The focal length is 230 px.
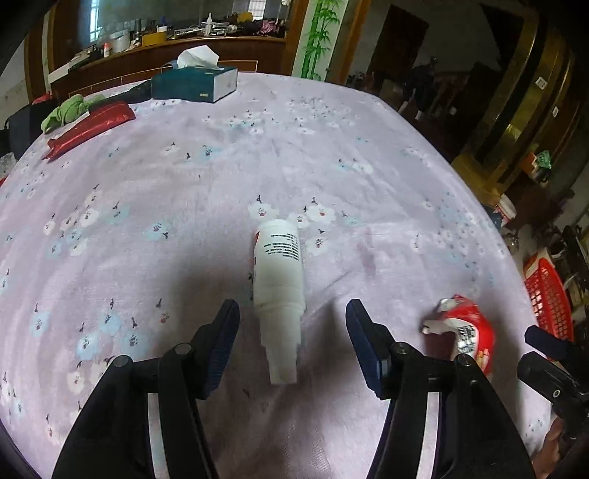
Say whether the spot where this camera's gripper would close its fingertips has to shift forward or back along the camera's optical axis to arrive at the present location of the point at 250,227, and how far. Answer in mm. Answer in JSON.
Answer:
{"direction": "forward", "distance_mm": 43}

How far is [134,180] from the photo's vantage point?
0.589ft

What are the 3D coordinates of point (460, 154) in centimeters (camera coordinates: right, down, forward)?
(154.5, -84.2, 154.8)

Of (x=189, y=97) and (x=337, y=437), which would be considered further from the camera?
(x=189, y=97)

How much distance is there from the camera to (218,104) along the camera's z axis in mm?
305

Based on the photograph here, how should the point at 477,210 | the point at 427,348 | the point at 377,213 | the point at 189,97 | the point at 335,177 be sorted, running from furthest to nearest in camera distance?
the point at 189,97 → the point at 477,210 → the point at 335,177 → the point at 377,213 → the point at 427,348

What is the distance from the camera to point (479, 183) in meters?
1.413

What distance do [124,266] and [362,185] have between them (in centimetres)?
23.7

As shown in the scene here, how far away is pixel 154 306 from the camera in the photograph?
123 millimetres

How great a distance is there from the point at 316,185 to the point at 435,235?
14.1cm

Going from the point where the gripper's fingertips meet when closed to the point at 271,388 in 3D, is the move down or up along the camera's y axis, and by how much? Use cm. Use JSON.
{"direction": "down", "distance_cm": 4.7}

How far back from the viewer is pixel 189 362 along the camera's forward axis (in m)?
0.071

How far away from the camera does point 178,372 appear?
63mm

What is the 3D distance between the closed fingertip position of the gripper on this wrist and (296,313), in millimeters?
15

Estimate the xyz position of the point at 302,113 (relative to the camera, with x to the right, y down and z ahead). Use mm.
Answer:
(14, -216, 326)

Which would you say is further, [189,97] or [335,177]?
[189,97]

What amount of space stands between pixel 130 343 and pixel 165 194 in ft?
0.425

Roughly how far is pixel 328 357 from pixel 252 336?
0.048 m

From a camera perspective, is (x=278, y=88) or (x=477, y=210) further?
(x=278, y=88)

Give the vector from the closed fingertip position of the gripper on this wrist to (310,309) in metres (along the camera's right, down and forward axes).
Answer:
(0.011, 0.007, 0.013)

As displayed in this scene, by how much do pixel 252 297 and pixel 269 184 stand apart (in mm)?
111

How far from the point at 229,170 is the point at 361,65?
4.791 metres

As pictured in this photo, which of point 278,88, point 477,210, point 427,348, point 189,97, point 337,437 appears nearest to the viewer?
point 337,437

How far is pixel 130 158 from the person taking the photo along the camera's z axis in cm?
19.7

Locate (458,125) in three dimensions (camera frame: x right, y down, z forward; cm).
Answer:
(211.2, -152.6, 201.6)

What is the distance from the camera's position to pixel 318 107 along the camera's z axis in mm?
359

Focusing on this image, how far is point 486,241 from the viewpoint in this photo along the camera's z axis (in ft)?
0.756
